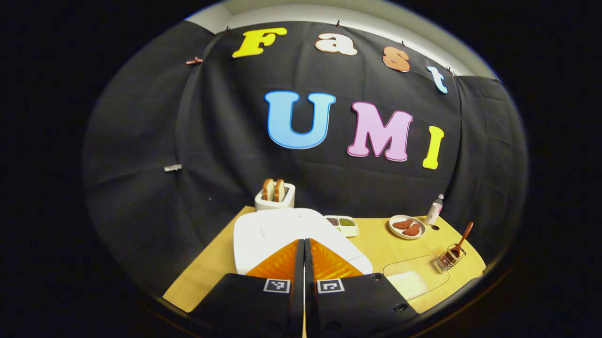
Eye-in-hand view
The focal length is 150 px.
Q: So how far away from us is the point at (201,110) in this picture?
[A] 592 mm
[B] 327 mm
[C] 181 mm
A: [A] 592 mm
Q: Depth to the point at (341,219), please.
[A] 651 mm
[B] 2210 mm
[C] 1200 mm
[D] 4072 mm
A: [A] 651 mm
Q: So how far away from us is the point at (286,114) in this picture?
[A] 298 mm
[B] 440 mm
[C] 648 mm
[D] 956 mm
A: [C] 648 mm
